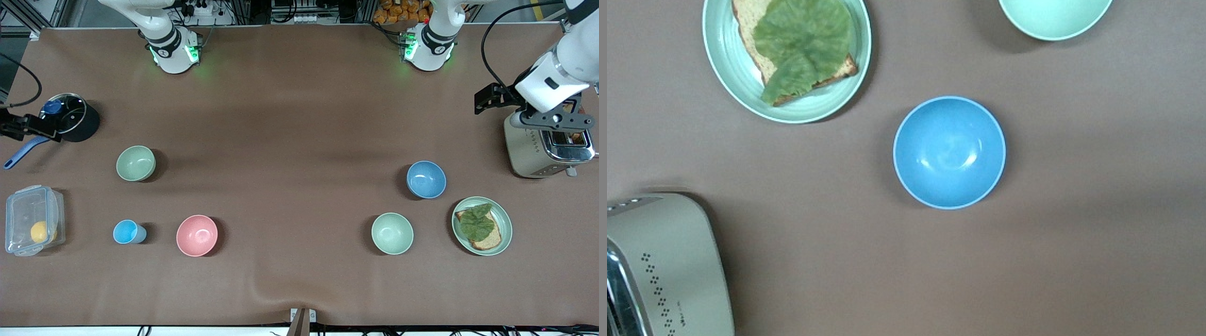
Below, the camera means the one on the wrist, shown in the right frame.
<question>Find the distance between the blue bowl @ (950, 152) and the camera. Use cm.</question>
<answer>I'd estimate 54.2 centimetres.</answer>
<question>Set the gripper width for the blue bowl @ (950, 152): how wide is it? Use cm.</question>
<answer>I'd estimate 13.7 centimetres.</answer>
